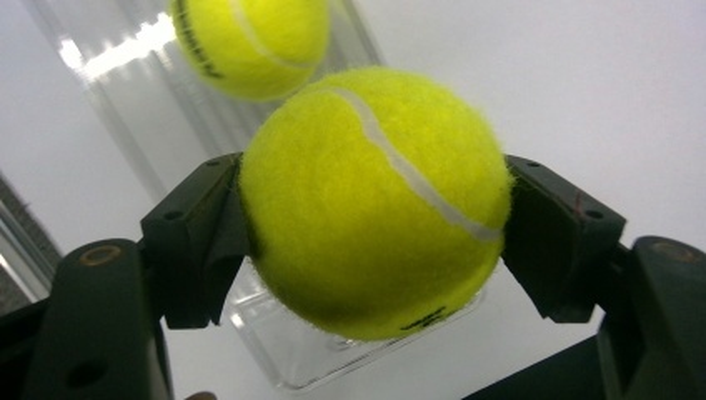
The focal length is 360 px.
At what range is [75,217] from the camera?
20.5 cm

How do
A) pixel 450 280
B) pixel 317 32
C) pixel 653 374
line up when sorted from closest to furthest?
1. pixel 653 374
2. pixel 450 280
3. pixel 317 32

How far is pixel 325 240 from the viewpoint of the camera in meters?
0.071

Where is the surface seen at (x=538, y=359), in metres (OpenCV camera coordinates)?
(0.128, 0.109, 0.247)

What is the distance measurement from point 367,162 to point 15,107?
22.5cm

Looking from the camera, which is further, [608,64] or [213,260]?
[608,64]

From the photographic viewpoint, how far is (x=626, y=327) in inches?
2.61

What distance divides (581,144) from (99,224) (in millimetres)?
290

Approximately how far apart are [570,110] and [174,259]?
0.227m

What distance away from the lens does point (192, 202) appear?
0.253ft

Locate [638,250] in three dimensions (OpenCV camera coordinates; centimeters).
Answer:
(5.5, 1.0, 6.9)

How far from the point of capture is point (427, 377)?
0.243 m

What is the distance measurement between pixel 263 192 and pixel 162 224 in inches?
0.83

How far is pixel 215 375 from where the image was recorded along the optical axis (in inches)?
9.10

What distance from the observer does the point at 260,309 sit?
225 millimetres

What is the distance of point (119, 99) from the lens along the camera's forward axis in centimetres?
19.5

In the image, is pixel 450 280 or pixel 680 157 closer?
pixel 450 280
